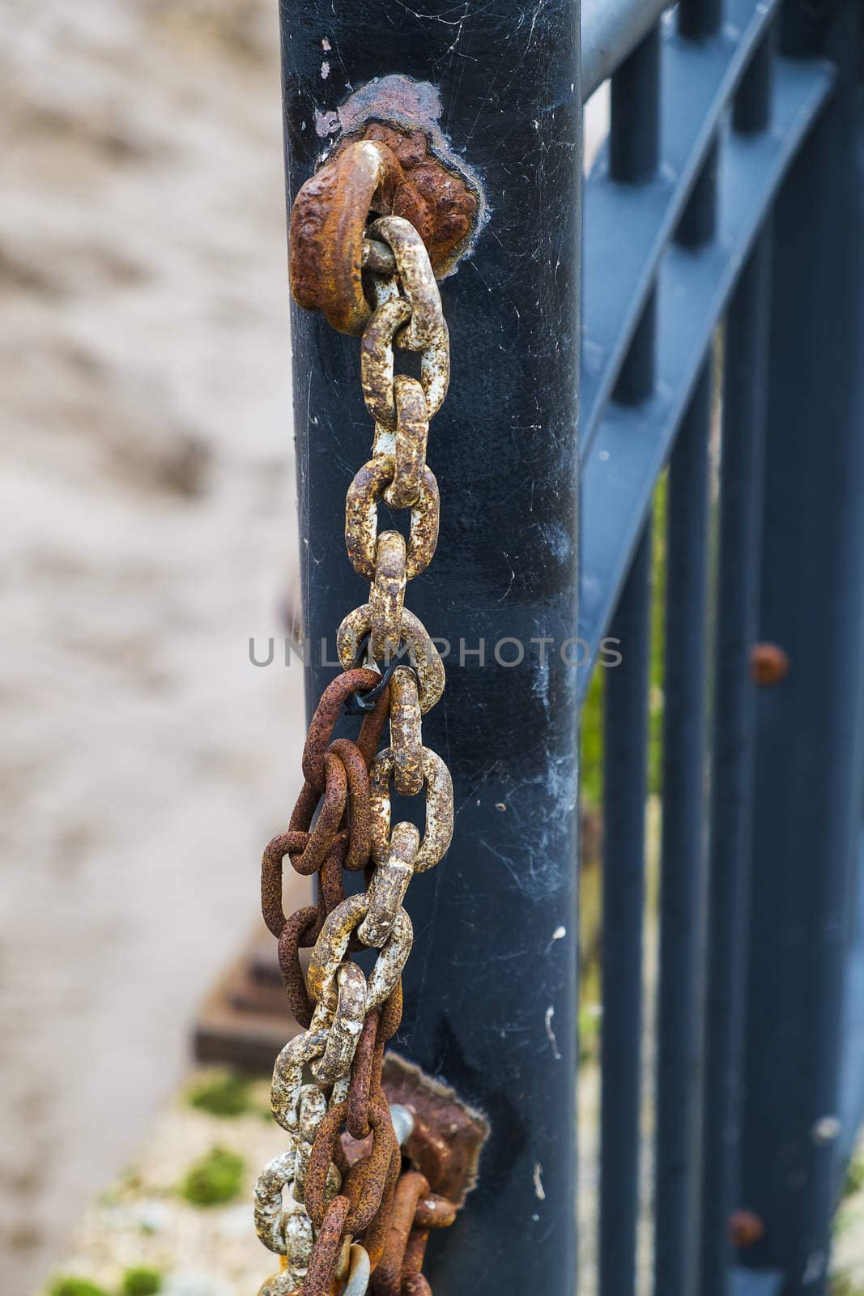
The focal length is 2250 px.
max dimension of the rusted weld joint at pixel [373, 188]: 2.8 inches
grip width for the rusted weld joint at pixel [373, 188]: 2.0 inches
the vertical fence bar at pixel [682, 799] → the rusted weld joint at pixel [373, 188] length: 18.1 inches
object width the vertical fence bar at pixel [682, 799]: 0.7 inches
